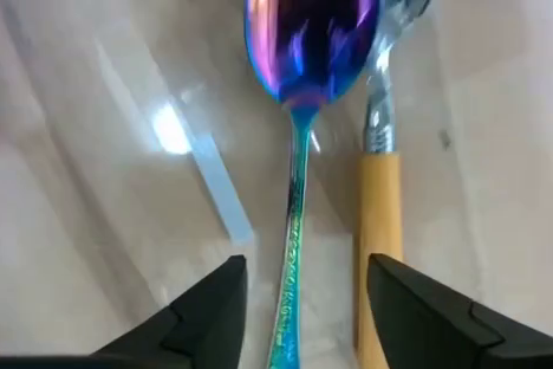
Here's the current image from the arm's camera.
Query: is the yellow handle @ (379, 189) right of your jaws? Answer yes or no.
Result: yes
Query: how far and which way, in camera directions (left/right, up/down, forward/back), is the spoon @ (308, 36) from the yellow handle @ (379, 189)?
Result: left: 27 mm, up: 45 mm, back: 22 mm
